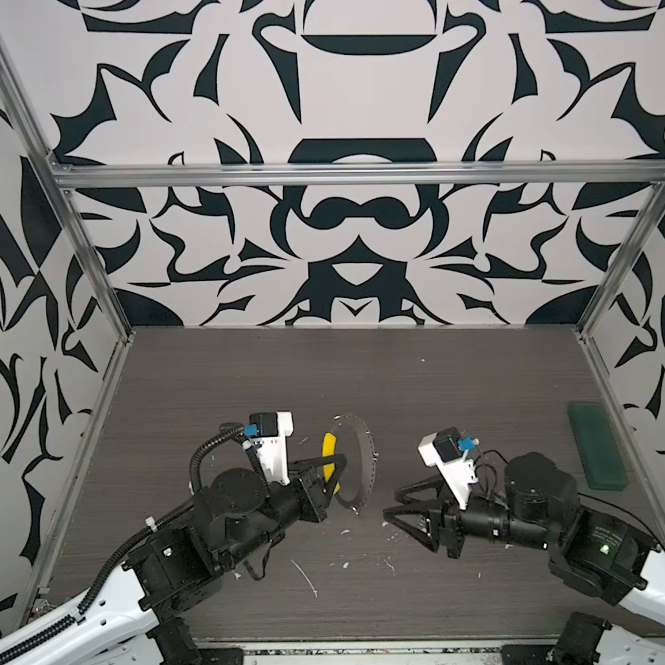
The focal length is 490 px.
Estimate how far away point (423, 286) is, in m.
1.19
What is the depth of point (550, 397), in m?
1.12
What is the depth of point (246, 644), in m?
0.78
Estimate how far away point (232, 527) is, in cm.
50.0
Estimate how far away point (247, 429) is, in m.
0.59
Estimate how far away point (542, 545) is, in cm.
55.6
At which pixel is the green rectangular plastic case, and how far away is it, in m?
(594, 429), 1.034 m
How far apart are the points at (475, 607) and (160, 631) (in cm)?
50.1
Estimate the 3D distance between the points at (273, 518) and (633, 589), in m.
0.38
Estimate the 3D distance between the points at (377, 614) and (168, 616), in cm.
40.7
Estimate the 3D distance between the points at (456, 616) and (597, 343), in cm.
81.7
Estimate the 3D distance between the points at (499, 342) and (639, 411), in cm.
34.7
